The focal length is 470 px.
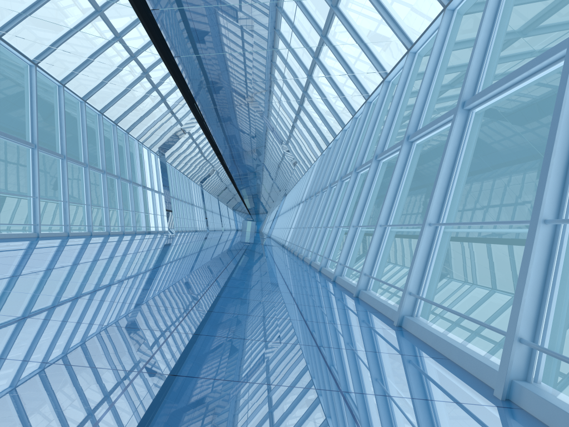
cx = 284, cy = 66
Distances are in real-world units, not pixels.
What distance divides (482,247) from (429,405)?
30.5 metres

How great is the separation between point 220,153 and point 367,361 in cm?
1794

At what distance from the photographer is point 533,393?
235 cm

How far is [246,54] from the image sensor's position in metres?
8.94

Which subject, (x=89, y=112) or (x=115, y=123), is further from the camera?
(x=89, y=112)

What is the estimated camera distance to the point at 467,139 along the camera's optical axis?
60.0 meters

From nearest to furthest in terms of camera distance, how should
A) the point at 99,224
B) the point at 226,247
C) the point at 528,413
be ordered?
1. the point at 528,413
2. the point at 226,247
3. the point at 99,224

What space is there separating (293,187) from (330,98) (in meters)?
13.2

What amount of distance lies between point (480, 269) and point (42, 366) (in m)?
31.0

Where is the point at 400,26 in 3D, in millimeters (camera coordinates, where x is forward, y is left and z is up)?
(8382, -2074, 710)

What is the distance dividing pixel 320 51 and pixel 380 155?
227 cm

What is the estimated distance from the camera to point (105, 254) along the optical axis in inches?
349

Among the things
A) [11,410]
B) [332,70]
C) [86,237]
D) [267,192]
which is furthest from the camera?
[267,192]

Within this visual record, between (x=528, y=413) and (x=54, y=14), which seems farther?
(x=54, y=14)

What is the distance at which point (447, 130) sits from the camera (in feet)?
102

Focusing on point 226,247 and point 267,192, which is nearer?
point 226,247

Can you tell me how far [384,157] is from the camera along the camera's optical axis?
8.55 m

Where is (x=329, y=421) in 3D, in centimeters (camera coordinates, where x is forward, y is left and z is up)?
(196, -19, -148)

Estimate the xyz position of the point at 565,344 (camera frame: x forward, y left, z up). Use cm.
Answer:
(3243, -1940, -1917)

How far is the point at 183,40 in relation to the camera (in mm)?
7986

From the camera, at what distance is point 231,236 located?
35693 millimetres

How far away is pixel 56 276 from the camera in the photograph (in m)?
5.32

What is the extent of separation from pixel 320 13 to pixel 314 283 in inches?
170
